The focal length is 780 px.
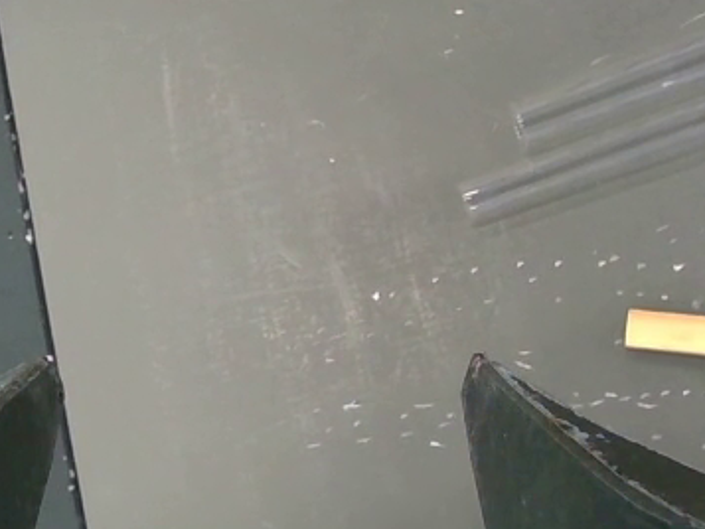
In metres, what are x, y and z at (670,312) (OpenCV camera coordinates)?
(0.105, 0.016, 0.268)

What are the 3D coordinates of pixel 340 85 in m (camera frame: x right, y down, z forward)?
(-0.005, -0.069, 0.301)

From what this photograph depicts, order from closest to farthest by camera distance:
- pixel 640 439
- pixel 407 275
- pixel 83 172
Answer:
pixel 640 439, pixel 407 275, pixel 83 172

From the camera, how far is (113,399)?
29.8 cm

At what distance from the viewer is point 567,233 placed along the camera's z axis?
0.277m

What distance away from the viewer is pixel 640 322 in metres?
0.262

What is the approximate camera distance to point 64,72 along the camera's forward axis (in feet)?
1.065

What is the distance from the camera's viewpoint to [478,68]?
0.292m

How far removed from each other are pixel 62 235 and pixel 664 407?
236mm

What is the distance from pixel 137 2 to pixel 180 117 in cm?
5.7

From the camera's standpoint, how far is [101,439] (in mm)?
297

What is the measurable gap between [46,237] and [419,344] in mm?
161

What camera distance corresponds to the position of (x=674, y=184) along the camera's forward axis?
274mm

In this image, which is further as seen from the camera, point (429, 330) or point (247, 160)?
point (247, 160)

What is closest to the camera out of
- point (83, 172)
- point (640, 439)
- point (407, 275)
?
point (640, 439)

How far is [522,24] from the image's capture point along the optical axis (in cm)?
29.2

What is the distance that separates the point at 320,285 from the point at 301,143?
5.6 cm

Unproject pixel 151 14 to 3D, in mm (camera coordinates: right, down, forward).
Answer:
(-85, -105, 321)

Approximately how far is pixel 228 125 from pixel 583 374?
162 mm

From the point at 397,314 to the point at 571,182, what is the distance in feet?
0.251

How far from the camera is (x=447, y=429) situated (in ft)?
0.901

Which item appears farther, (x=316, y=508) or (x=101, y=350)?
(x=101, y=350)

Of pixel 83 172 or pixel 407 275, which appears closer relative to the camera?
pixel 407 275
